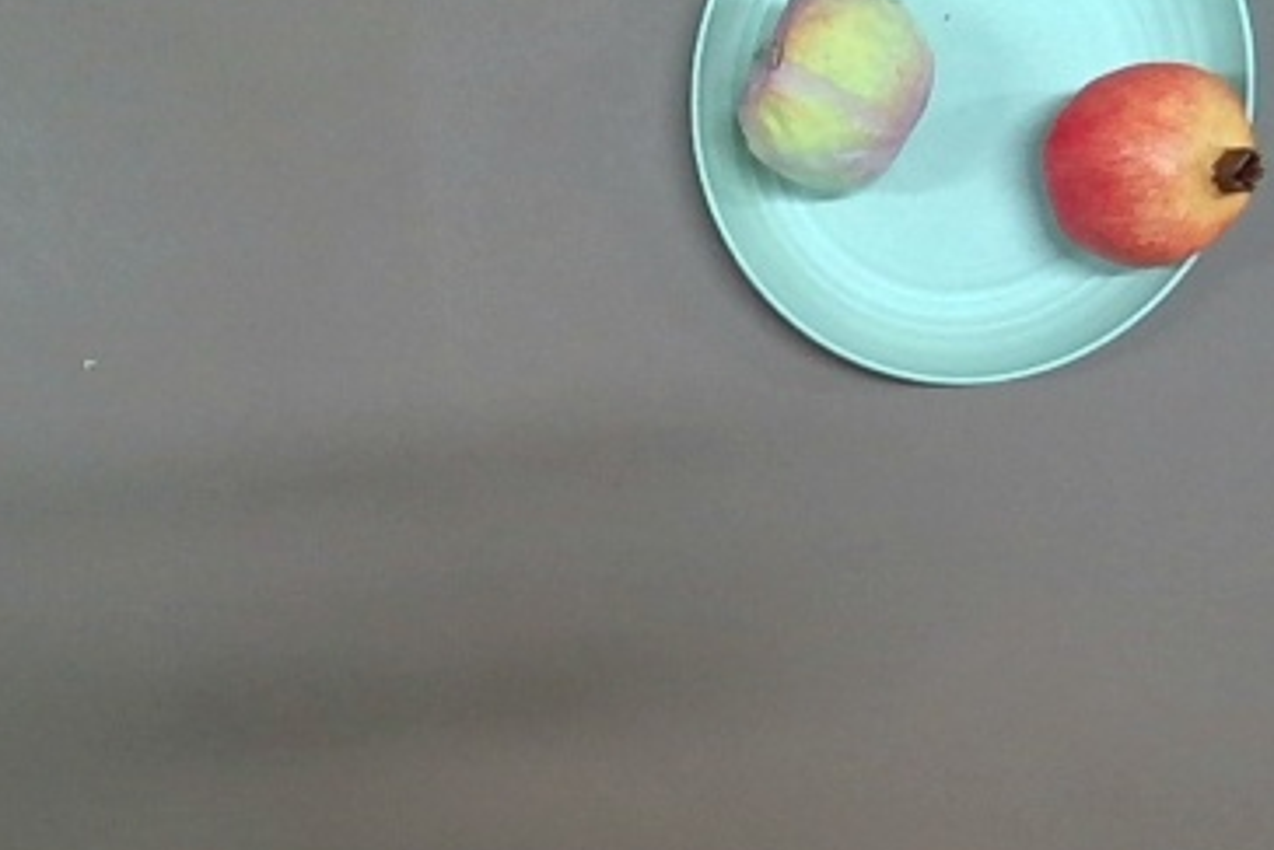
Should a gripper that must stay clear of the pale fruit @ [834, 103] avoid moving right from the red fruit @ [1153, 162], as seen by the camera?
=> no
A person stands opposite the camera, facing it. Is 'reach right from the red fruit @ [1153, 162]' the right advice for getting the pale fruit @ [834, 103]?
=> yes
